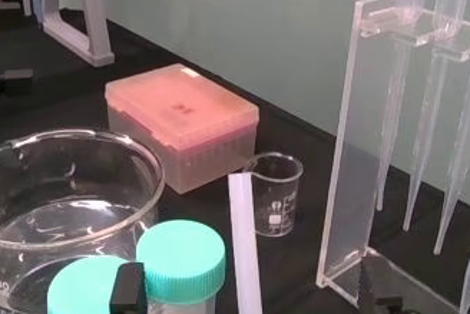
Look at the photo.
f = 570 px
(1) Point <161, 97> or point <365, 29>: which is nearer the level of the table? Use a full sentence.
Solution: The one that's lower is point <161, 97>.
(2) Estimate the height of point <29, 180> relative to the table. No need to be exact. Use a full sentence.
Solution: Measured up from the table, point <29, 180> is at 10 centimeters.
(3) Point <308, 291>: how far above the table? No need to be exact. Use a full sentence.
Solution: Relative to the table, the height of point <308, 291> is 0 centimeters.
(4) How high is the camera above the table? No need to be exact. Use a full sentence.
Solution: The lens's height over the table is 27 centimeters.
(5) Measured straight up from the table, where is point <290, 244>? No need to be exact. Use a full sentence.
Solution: Point <290, 244> is 0 centimeters above the table.
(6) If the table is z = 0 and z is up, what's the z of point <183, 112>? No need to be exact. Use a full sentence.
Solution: Measured up from the table, point <183, 112> is at 5 centimeters.
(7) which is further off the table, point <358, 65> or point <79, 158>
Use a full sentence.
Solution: Of point <358, 65> and point <79, 158>, point <358, 65> is higher.
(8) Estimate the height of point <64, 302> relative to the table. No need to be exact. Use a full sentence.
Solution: Relative to the table, the height of point <64, 302> is 13 centimeters.
